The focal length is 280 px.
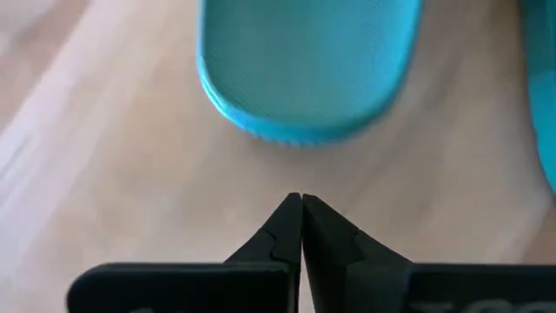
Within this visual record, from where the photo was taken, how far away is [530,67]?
0.410 feet

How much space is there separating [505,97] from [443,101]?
0.028 m

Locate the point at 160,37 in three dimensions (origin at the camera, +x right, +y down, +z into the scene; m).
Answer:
(-0.057, -0.058, 0.134)

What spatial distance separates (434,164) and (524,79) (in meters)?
0.056

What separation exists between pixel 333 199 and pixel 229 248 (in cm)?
5.4

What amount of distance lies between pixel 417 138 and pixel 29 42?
193mm

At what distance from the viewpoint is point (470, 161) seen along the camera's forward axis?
0.418 ft

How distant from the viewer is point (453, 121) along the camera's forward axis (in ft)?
0.419

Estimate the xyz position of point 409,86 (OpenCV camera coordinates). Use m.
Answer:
(0.060, -0.033, 0.129)

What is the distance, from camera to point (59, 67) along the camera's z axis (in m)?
0.137

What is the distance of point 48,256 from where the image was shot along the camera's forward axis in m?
0.138

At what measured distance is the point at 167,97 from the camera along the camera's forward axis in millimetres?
134

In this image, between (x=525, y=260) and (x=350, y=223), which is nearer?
(x=350, y=223)

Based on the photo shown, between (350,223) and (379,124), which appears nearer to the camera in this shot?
(350,223)

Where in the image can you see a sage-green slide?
[303, 78]

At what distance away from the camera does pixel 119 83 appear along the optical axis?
0.135 m

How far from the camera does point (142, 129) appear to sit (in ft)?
0.442
